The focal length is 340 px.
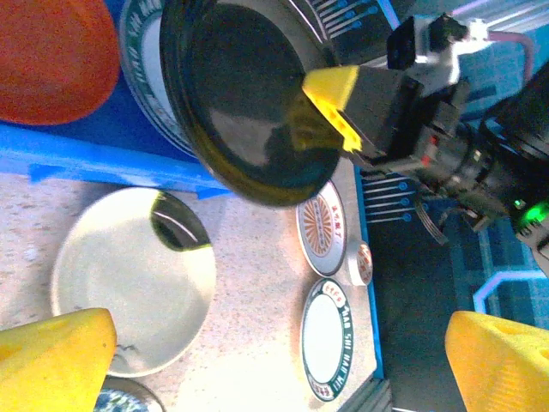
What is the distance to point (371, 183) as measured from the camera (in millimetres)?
816

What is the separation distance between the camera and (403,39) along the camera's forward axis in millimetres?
274

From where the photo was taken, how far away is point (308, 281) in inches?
20.83

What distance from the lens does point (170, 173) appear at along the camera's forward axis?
210 mm

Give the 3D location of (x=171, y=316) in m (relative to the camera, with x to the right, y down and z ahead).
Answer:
(-0.096, 0.103, 0.308)

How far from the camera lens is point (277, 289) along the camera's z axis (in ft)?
1.499

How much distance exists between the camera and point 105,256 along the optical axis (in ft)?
0.872

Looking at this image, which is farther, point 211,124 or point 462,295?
point 462,295

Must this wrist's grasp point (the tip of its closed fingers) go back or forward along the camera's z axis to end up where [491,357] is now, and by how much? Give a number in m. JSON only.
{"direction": "back", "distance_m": 0.019}

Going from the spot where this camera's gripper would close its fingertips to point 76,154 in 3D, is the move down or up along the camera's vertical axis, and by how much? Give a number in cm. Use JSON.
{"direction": "up", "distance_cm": 6.0}

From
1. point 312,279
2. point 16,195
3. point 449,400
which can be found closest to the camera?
point 16,195

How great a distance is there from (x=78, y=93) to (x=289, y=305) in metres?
0.362

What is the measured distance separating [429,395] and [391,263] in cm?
28.6

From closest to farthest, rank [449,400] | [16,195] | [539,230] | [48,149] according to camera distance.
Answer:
1. [48,149]
2. [16,195]
3. [539,230]
4. [449,400]

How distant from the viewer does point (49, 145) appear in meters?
0.153

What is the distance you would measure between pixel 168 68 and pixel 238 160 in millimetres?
57

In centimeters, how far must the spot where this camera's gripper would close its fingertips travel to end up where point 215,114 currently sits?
12.2

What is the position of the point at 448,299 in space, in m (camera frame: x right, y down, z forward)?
(0.369, 0.201, 0.704)

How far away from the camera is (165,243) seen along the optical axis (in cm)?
31.3

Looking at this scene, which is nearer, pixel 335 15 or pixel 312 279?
pixel 312 279

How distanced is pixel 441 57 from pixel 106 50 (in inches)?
10.49

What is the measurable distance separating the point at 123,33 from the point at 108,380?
0.274 metres

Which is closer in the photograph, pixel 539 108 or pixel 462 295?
pixel 539 108

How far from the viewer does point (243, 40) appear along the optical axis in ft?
0.659

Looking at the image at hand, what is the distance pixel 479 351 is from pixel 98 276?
26.0cm

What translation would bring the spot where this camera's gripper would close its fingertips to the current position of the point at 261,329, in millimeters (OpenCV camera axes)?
(-18, 119, 322)

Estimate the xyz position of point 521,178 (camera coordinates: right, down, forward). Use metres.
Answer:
(0.196, -0.022, 0.261)
